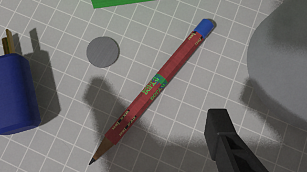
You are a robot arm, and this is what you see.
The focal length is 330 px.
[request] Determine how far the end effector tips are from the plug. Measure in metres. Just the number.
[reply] 0.073
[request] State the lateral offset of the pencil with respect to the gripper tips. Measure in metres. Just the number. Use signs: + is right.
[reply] 0.029
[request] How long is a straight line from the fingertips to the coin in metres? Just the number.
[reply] 0.083
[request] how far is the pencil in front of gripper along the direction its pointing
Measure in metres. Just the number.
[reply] 0.059
